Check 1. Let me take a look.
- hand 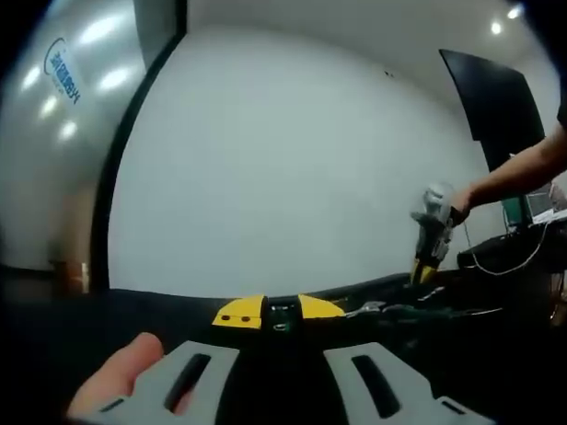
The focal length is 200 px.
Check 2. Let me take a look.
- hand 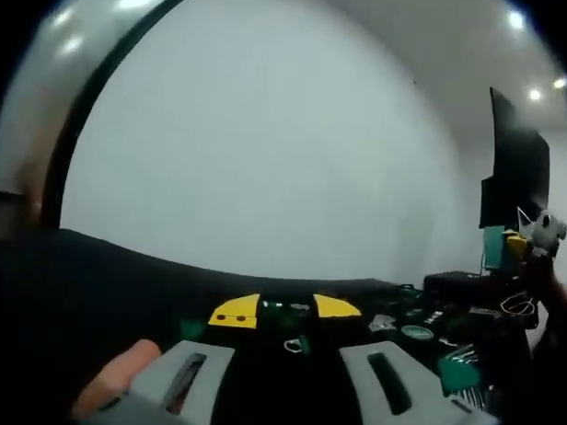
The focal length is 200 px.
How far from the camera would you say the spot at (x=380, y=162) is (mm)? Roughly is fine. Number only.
776

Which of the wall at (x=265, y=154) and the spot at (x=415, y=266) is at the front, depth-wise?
wall at (x=265, y=154)

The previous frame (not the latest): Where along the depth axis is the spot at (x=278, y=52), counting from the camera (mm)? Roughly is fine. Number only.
912

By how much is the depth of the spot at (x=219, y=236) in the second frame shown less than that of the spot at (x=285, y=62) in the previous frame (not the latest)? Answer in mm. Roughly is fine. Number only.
400

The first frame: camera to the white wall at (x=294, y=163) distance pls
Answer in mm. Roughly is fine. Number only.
750

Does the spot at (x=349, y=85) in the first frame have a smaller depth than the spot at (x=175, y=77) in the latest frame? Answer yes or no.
no

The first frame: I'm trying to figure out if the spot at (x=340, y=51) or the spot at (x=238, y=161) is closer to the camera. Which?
spot at (x=238, y=161)

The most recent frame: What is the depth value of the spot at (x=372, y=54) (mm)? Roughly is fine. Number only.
778

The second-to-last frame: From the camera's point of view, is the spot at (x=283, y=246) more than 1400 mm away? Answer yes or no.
no

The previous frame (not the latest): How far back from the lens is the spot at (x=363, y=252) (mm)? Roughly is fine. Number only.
751

